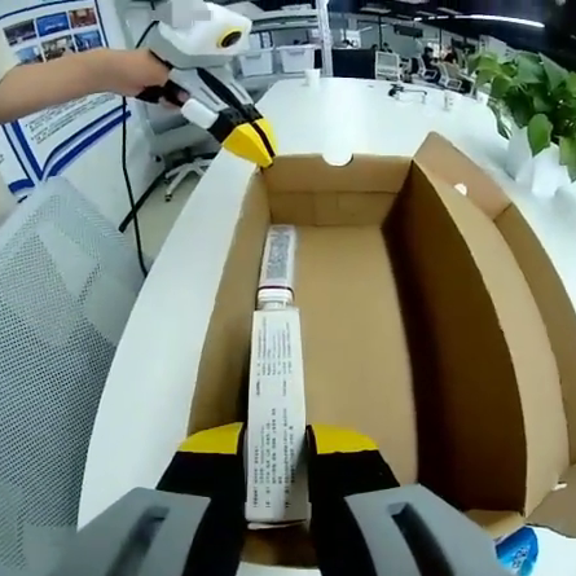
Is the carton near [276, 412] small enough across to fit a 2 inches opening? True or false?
true
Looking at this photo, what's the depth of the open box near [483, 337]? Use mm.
about 123 millimetres
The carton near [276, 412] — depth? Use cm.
about 11.9 centimetres
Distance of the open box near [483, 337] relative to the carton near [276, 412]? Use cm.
about 12.3 centimetres
